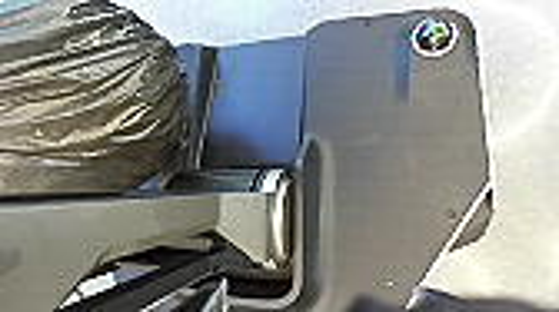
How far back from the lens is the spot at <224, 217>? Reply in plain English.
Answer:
The spot at <224, 217> appears at a camera distance of 267 millimetres.
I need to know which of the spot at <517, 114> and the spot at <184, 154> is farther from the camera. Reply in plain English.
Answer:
Between the spot at <184, 154> and the spot at <517, 114>, the one that lies farther from the camera is the spot at <517, 114>.
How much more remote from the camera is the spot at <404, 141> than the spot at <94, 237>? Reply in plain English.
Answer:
In this image, the spot at <404, 141> is behind the spot at <94, 237> by roughly 219 millimetres.
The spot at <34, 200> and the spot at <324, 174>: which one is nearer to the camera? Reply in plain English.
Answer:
Looking at the spot at <34, 200> and the spot at <324, 174>, what sits nearer the lens is the spot at <34, 200>.
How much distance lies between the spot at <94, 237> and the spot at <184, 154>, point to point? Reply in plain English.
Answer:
The 3D distance between the spot at <94, 237> and the spot at <184, 154> comes to 329 millimetres.
